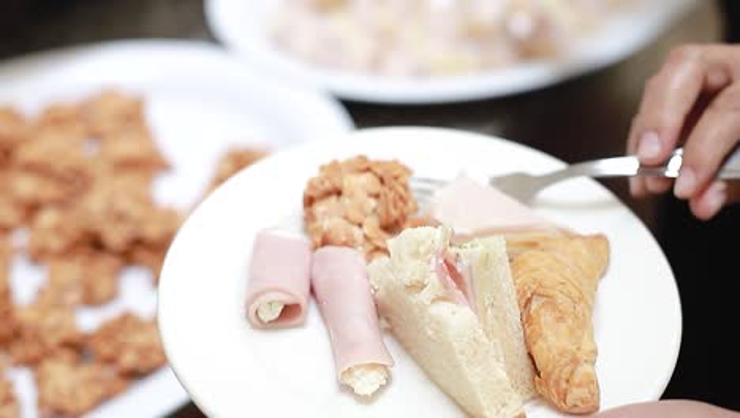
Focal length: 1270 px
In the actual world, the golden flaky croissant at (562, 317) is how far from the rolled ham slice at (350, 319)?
About 97 mm, straight-line.
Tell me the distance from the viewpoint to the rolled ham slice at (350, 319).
Maybe 589 mm.
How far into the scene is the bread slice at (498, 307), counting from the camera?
Roughly 584 mm from the viewpoint.
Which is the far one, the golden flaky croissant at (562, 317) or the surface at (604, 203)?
The surface at (604, 203) is the more distant one.
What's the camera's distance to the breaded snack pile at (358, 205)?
About 633 mm.
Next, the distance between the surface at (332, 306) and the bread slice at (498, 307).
roughly 79 mm
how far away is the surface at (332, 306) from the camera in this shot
601 mm from the camera.
